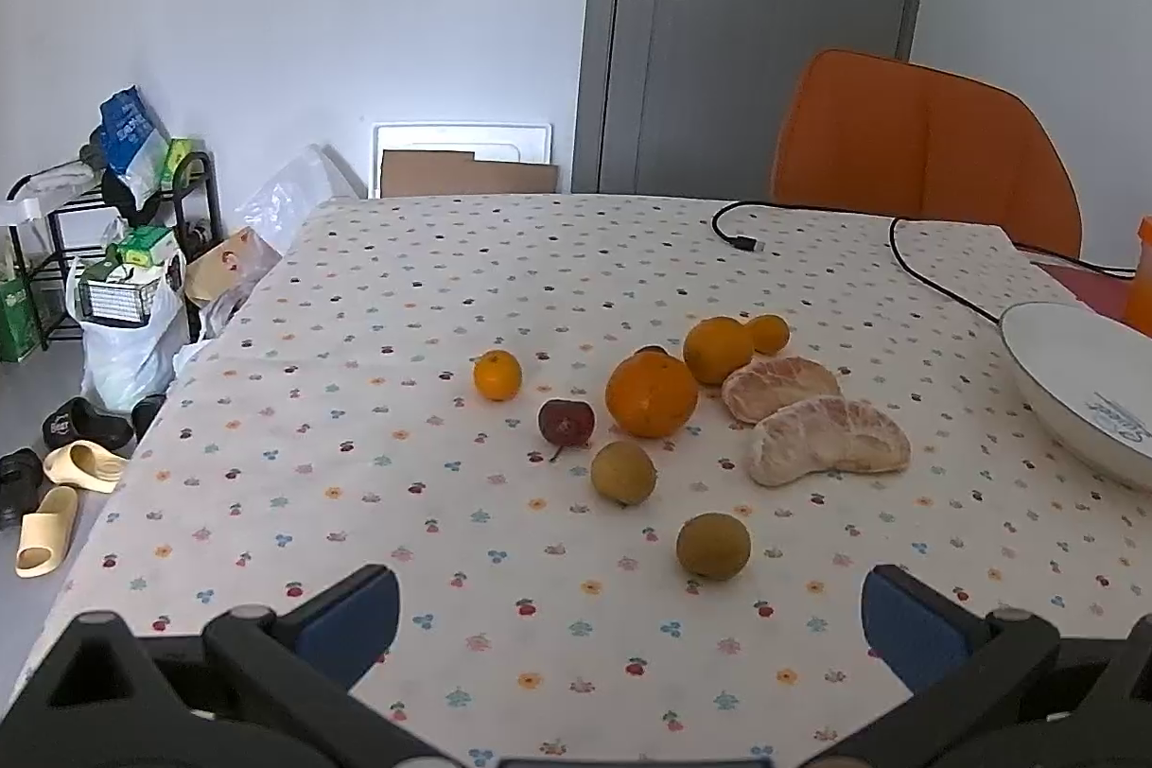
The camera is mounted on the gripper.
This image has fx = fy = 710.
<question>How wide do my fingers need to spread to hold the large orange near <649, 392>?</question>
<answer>Width-wise, the large orange near <649, 392> comes in at 0.041 metres.</answer>
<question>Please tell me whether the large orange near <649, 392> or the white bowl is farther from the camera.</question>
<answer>Of the large orange near <649, 392> and the white bowl, the camera is farther from the white bowl.</answer>
